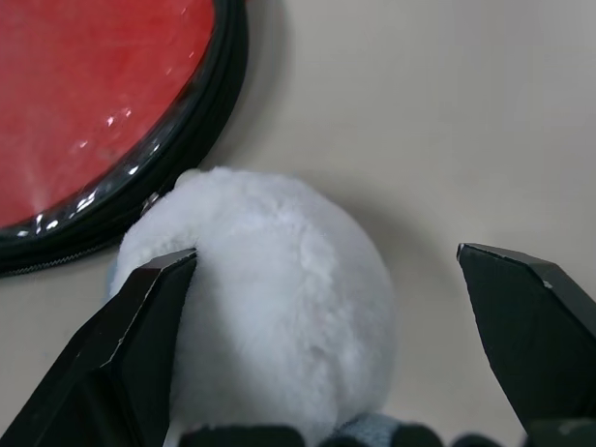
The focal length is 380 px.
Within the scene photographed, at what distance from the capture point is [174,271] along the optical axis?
3.16 inches

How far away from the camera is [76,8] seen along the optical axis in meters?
0.16

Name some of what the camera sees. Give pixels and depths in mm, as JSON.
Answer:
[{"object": "fluffy white plush ball", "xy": [273, 299], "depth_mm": 80}]

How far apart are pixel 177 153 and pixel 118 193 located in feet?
0.09

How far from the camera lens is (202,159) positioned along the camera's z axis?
15.0 cm

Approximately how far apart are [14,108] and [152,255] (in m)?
0.11

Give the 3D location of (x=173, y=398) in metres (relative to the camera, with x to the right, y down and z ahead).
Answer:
(-0.025, 0.036, 0.077)

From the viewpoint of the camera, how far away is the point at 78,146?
148mm

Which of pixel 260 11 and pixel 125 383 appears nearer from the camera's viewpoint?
pixel 125 383

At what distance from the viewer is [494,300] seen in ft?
0.28

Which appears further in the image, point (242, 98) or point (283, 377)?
point (242, 98)

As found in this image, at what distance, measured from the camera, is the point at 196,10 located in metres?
0.15

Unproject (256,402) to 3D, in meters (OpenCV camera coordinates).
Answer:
(-0.008, 0.035, 0.075)

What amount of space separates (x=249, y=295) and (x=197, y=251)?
0.068 feet

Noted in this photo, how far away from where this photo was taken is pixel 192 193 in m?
0.11

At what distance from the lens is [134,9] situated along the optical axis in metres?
0.15

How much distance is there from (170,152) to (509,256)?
0.370 ft
